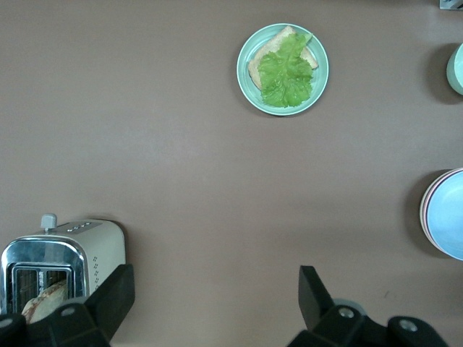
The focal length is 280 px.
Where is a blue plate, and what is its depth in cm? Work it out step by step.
Position in the image: (444, 213)
Endpoints: (444, 180), (444, 251)
Apparent size = 251 - 180 = 71 px
Real size ~ 15.2 cm
Distance from the camera = focal length * real size / apparent size = 280 * 15.2 / 71 = 59.9 cm
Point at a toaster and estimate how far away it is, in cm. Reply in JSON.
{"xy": [79, 252], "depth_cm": 47.6}
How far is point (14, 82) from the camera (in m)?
0.636
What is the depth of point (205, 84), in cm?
62.7
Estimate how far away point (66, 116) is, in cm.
63.7
